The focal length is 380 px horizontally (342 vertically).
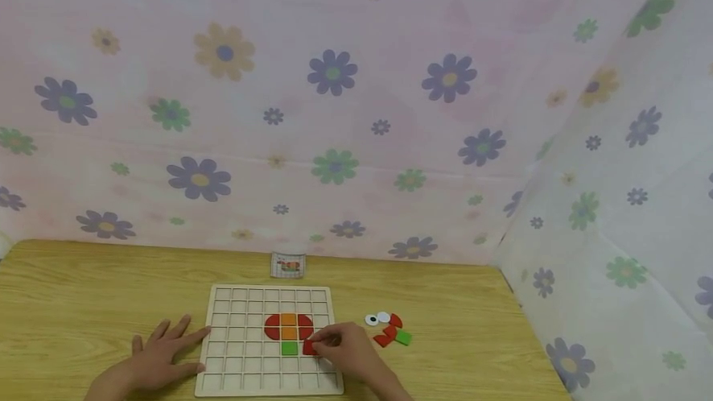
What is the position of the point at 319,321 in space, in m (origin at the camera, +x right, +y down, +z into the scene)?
(-0.064, 0.236, 0.642)

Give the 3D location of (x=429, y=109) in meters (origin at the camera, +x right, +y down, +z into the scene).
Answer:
(0.100, -0.138, 0.561)

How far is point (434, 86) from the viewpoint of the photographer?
53.6cm

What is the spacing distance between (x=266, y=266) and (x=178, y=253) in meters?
0.18

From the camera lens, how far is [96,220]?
0.62 meters

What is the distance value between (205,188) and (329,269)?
0.31 m

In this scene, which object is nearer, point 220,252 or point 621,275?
point 621,275

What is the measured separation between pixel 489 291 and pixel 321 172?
1.552 ft

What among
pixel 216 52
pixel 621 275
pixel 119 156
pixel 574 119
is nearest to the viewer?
pixel 216 52

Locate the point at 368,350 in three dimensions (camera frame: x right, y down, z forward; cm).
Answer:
(1.7, 23.9, 52.8)

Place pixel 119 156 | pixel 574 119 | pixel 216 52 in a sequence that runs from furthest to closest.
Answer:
pixel 574 119 > pixel 119 156 > pixel 216 52

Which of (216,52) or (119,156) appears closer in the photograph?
(216,52)

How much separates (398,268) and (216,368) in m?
0.43

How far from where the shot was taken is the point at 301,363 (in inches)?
22.68

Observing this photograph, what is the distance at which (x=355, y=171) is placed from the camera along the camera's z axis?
2.014ft

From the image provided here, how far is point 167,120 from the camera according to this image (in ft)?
1.64

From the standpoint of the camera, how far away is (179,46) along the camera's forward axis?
1.447ft

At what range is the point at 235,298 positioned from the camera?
64.7 cm

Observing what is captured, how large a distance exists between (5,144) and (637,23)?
91.4cm

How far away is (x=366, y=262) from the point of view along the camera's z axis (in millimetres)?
804

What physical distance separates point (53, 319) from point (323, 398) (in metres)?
0.45

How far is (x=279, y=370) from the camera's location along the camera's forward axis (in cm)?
55.9

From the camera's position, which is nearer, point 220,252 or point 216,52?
point 216,52
